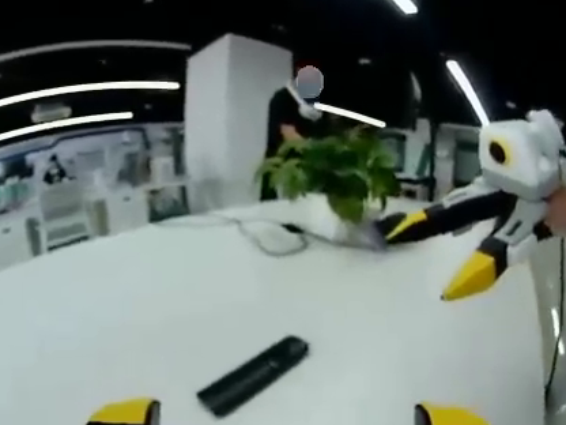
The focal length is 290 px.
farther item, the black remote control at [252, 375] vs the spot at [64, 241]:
The spot at [64, 241]
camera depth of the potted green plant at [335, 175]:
0.688 m
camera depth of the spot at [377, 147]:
0.719 m
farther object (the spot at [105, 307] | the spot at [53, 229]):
The spot at [53, 229]
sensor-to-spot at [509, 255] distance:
0.177 m
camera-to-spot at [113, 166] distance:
3.418 m
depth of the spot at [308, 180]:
0.699 m
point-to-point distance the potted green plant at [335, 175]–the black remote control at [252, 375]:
0.518 m
